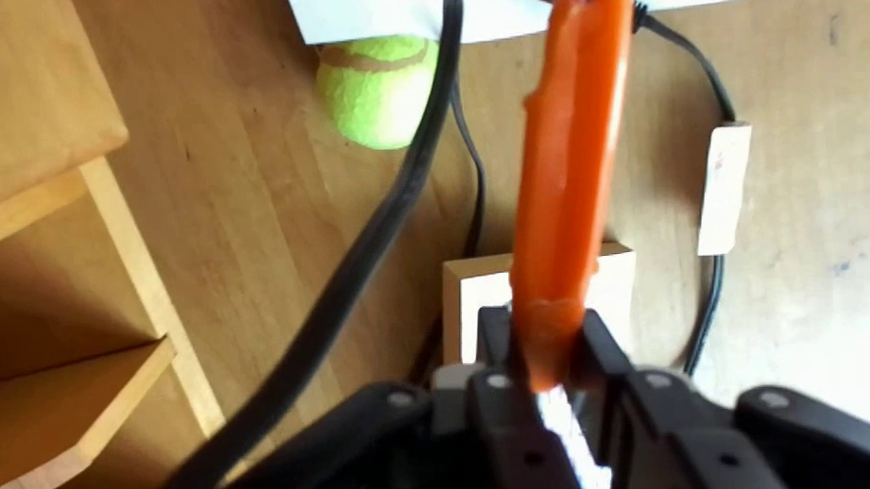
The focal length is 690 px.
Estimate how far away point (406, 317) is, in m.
0.42
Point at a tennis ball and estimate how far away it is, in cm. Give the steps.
Location: (375, 71)
Endpoints: (377, 38), (377, 149)
Size in pixels = 149 − 38 = 111 px
Physical size ≈ 5.1 cm
Depth = focal length × physical size ÷ size in pixels = 690 × 5.1 ÷ 111 = 31.7 cm
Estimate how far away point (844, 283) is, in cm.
39.3
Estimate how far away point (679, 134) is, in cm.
36.8
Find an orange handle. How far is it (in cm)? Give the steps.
Location: (572, 130)
Endpoints: (524, 156), (611, 167)
Size in pixels = √((611 − 524)² + (167 − 156)²) = 88 px
Physical size ≈ 1.7 cm
Depth = focal length × physical size ÷ size in pixels = 690 × 1.7 ÷ 88 = 13.3 cm
